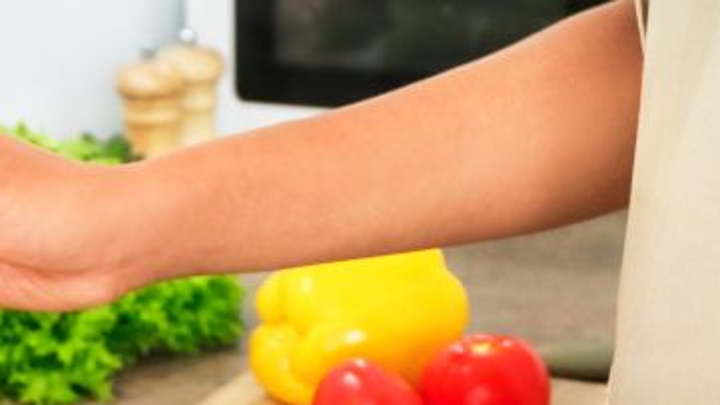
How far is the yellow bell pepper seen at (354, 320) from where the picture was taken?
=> 163.6 cm, roughly.
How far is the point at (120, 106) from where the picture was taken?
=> 204.7 cm, roughly.
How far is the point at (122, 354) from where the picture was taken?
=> 174.5 cm, roughly.
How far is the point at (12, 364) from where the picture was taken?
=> 167.9 cm, roughly.
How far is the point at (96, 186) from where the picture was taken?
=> 130.9 cm, roughly.
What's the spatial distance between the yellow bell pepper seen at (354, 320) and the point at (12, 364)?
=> Estimated: 17.1 cm.
